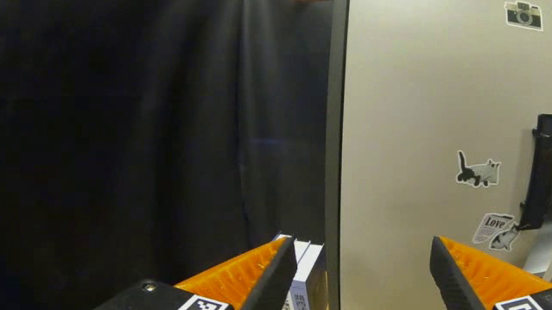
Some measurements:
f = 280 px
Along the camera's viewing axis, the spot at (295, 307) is five hundred twenty-six millimetres out.
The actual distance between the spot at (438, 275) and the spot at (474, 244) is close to two hundred twelve millimetres.
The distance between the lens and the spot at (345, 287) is three hundred fifty millimetres.
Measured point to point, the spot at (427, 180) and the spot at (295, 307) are four hundred fifty-seven millimetres apart.
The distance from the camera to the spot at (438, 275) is one hundred fifteen millimetres.
